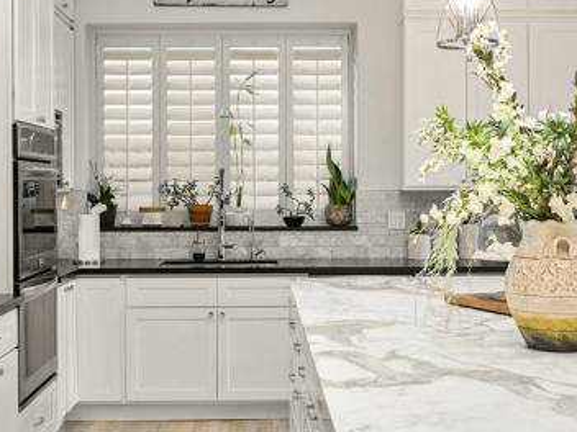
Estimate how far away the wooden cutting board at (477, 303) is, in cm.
269.5
